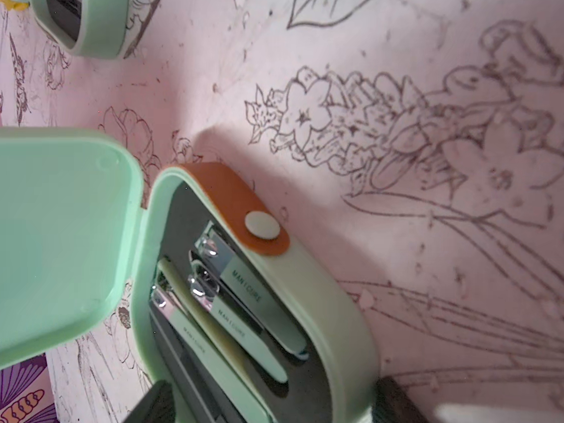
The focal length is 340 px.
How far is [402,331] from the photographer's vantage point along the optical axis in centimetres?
9.2

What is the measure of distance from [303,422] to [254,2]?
12.5 centimetres

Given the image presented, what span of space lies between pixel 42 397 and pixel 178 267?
0.565 metres

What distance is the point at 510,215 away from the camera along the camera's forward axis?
72mm

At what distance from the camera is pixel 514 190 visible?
0.071 m

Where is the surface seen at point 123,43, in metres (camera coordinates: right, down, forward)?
(-0.085, -0.084, 0.177)

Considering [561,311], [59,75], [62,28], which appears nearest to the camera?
[561,311]

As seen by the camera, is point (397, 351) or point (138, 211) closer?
point (397, 351)

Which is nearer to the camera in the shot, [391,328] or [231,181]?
[391,328]

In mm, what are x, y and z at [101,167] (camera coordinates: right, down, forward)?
(-73, -16, 133)

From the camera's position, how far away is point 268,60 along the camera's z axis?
0.362ft

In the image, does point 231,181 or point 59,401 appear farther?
point 59,401

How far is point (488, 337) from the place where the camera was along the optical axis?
3.05 inches

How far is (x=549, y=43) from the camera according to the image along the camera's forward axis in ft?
0.209

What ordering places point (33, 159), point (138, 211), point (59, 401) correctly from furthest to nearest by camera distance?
point (59, 401)
point (138, 211)
point (33, 159)

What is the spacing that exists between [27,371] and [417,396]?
2.036 feet

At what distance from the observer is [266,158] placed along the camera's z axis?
0.383ft

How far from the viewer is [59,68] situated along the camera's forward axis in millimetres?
254

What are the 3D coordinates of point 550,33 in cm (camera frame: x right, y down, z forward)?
(5.0, -3.1, 6.3)

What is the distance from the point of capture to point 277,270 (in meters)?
0.097

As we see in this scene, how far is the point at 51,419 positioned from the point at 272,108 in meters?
0.642

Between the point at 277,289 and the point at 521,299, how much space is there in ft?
0.185

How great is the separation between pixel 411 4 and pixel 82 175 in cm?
12.4
